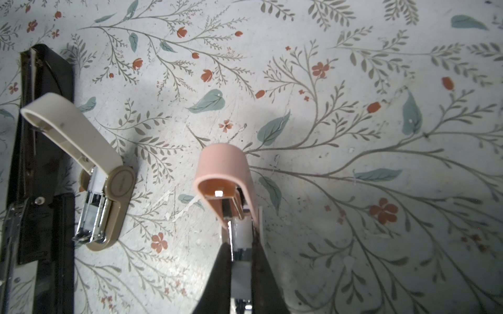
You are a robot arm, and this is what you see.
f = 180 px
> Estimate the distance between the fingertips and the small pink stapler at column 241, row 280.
Distance is 18 mm.
